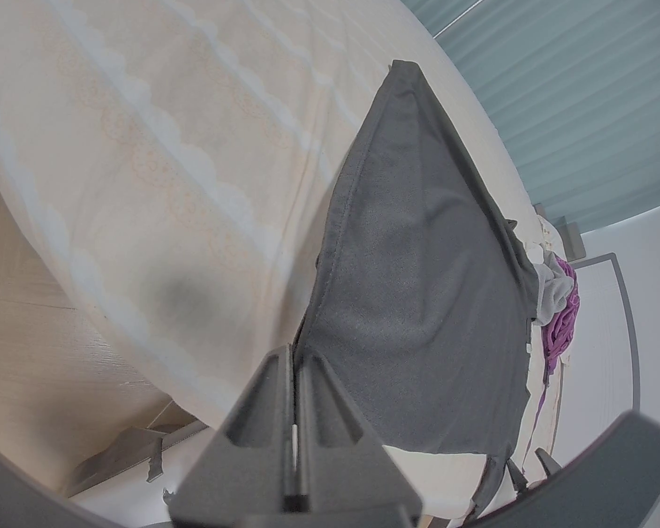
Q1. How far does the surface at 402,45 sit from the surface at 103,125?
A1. ~57.5 centimetres

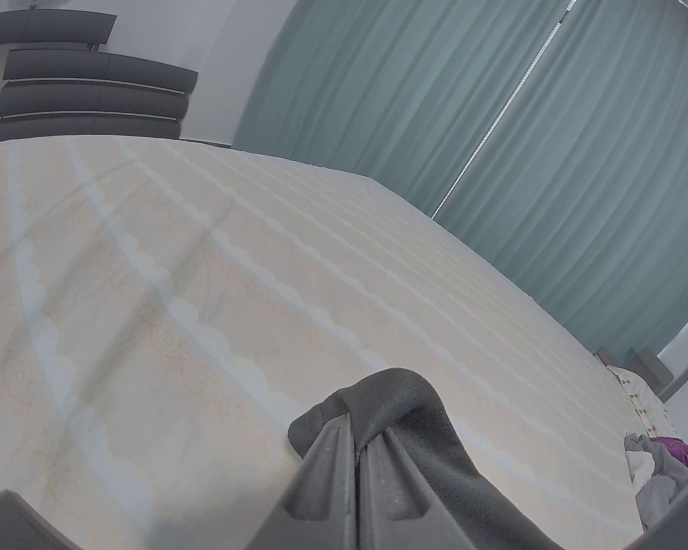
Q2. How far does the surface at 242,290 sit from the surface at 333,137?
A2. ~161.0 centimetres

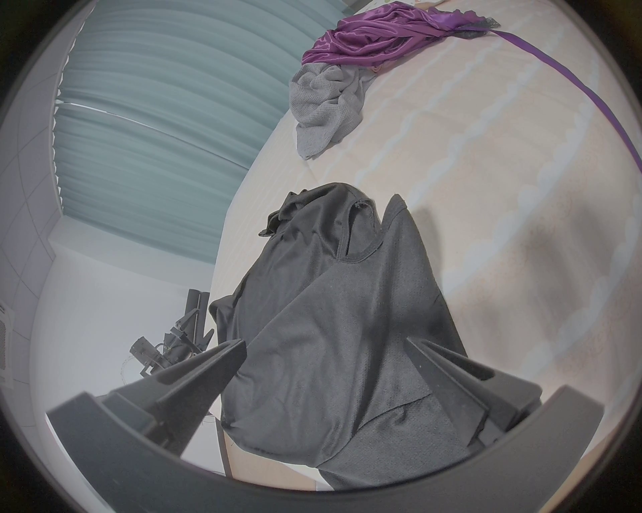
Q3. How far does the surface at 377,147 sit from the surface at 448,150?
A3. ~9.3 centimetres

